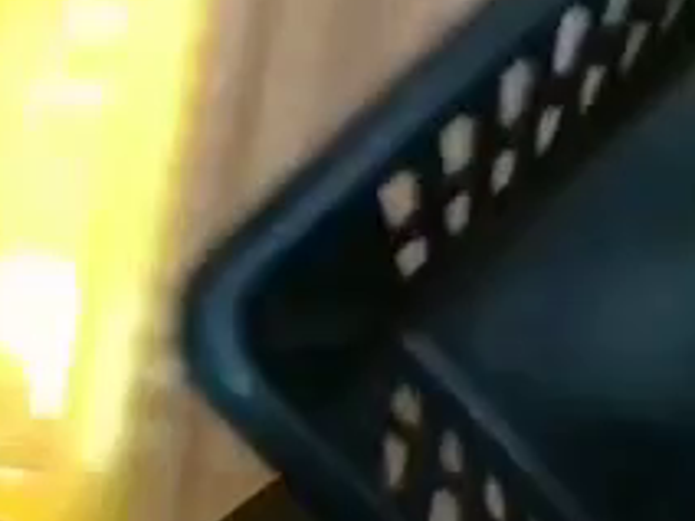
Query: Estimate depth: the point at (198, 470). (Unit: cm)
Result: Approximately 12.9 cm.
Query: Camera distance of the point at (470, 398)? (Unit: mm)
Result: Approximately 121 mm.
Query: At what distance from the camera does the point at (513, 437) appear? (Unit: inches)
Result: Approximately 4.7 in.
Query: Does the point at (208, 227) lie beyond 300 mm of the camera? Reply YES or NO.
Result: NO.
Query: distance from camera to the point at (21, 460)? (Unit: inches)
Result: Approximately 5.1 in.
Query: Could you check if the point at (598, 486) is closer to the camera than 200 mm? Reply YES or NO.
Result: YES.
